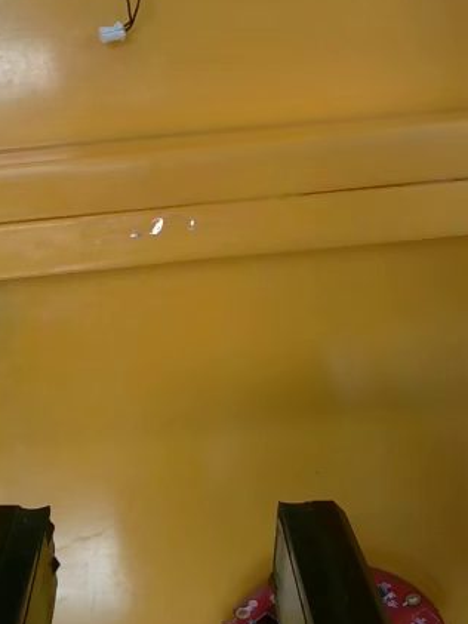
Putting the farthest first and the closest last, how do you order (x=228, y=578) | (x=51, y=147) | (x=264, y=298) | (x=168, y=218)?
(x=228, y=578) → (x=264, y=298) → (x=51, y=147) → (x=168, y=218)

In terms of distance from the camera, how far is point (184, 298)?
225 millimetres

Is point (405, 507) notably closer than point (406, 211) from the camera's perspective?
No

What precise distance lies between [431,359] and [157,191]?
5.75 inches

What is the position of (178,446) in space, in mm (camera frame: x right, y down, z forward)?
(-23, 54, 242)

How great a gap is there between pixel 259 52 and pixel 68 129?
0.245 ft

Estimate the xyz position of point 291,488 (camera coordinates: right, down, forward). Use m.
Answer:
(0.023, 0.072, 0.254)

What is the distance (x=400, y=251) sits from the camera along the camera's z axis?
231 mm

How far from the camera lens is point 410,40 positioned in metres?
0.209

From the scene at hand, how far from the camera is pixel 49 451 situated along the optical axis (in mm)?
236

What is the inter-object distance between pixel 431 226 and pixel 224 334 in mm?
95

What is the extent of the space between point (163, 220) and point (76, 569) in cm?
17.4

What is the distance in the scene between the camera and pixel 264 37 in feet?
0.663

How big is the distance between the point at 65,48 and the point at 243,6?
65 millimetres

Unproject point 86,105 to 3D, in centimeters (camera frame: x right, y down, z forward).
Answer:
(-5.3, -7.4, 20.0)

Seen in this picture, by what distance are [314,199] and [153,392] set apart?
0.113m

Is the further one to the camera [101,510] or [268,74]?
[101,510]

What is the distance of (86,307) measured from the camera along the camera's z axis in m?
0.221

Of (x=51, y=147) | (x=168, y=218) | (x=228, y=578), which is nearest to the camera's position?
(x=168, y=218)

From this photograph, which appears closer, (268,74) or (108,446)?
(268,74)

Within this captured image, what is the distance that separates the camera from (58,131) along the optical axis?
7.92 inches

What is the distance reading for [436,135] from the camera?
0.509ft

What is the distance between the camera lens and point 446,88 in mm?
216
